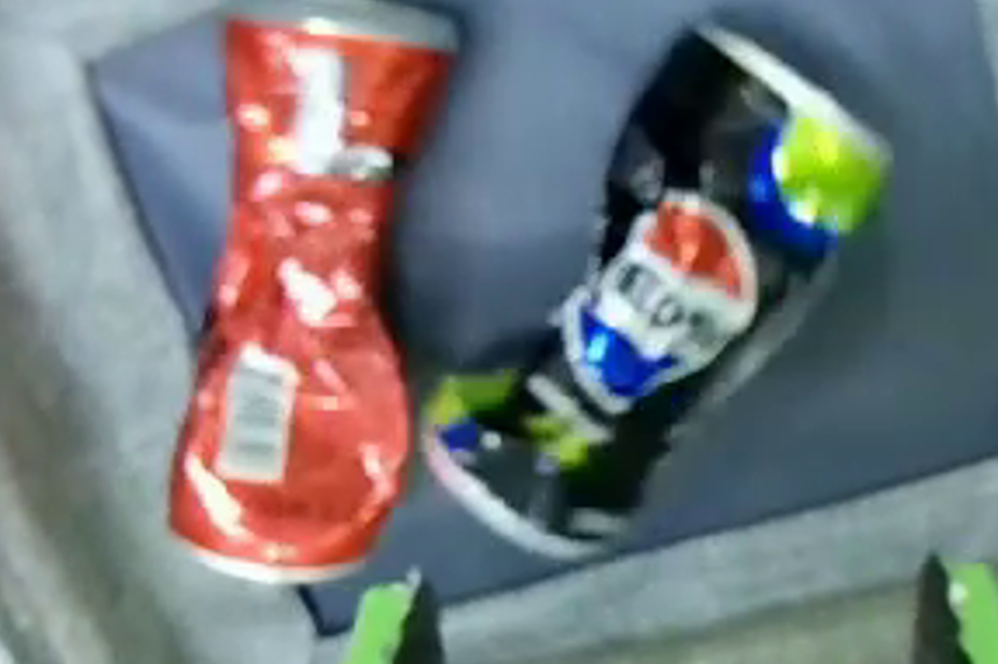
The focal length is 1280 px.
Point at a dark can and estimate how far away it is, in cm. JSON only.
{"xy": [742, 172], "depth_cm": 24.7}
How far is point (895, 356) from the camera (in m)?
0.30
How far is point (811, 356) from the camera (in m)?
0.30
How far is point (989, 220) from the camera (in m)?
0.29
